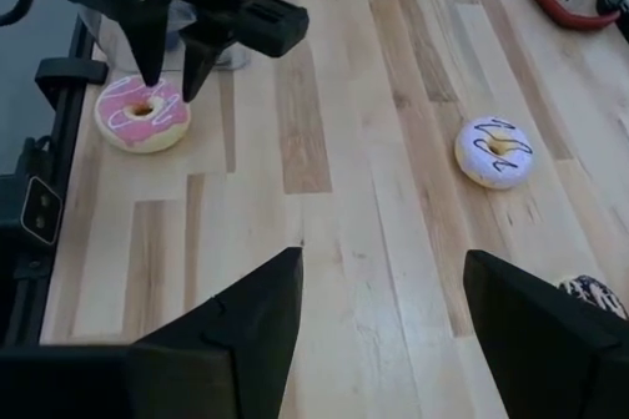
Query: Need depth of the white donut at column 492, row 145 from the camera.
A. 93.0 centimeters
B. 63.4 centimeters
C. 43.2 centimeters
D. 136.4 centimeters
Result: C.
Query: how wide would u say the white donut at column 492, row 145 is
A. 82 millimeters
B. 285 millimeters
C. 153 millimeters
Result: A.
